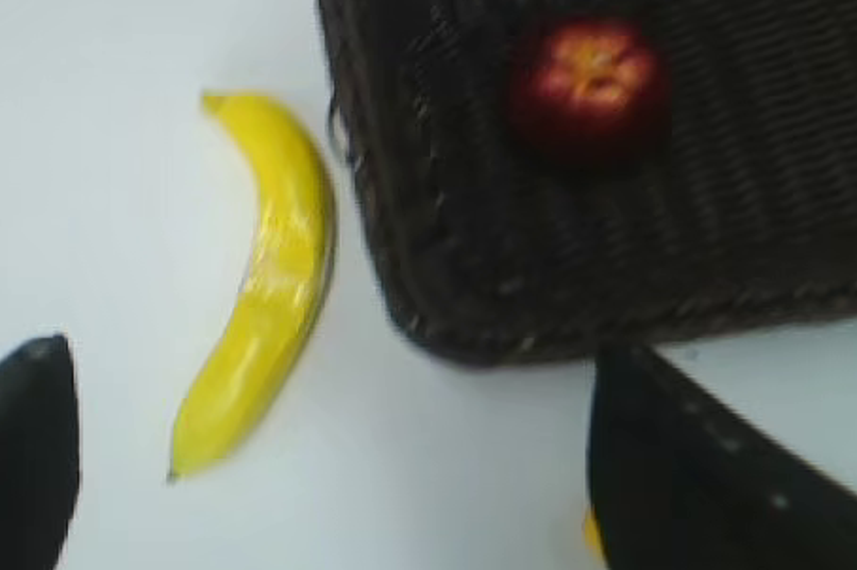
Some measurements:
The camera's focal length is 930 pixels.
Input: Would a 14 cm slot accommodate the apple widthwise? (Y/N)
Output: Y
Input: Depth reading at the apple? (Unit: cm) Digits only.
Output: 44.8
